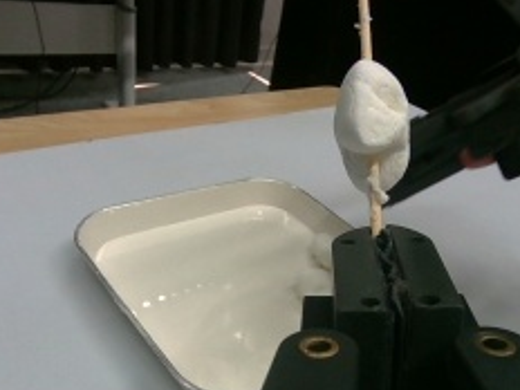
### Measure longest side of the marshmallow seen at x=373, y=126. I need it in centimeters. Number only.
2.6

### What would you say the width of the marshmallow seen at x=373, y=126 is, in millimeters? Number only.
15

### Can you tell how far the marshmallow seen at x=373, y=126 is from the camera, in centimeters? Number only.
9.4

